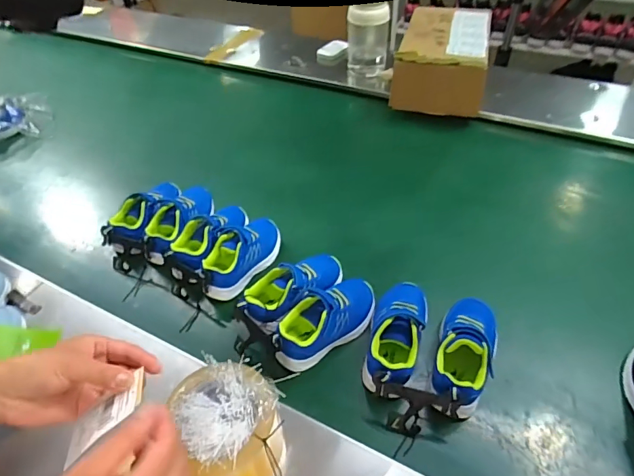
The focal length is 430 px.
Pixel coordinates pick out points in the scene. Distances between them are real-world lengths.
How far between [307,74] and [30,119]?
70.1 centimetres

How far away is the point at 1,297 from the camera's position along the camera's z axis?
2.089ft

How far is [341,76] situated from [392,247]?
1.893 feet

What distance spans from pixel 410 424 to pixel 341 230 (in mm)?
423

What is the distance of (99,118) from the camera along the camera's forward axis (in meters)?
1.07

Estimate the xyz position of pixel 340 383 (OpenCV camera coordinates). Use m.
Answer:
(0.031, 0.190, 0.557)

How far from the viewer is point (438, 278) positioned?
0.74 metres

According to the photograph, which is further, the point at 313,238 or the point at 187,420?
the point at 313,238

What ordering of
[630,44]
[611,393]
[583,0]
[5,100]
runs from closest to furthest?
[611,393], [5,100], [583,0], [630,44]

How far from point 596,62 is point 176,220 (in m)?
2.37

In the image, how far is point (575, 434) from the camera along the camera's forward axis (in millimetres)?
510

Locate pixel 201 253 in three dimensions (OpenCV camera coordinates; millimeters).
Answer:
(-180, 24, 666)

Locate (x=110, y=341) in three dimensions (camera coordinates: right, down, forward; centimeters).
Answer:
(-19.4, 9.7, 39.9)

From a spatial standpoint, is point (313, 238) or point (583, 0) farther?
point (583, 0)

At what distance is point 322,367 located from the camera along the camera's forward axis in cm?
57.4

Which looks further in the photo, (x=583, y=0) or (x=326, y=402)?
(x=583, y=0)

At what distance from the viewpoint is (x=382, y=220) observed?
2.761 feet

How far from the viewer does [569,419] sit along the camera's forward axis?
20.54 inches

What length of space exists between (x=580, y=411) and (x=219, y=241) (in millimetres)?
541

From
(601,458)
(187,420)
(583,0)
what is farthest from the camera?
(583,0)

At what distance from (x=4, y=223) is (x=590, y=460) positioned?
1012 mm

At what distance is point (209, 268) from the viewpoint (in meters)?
0.63

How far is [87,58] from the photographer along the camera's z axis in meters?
1.26
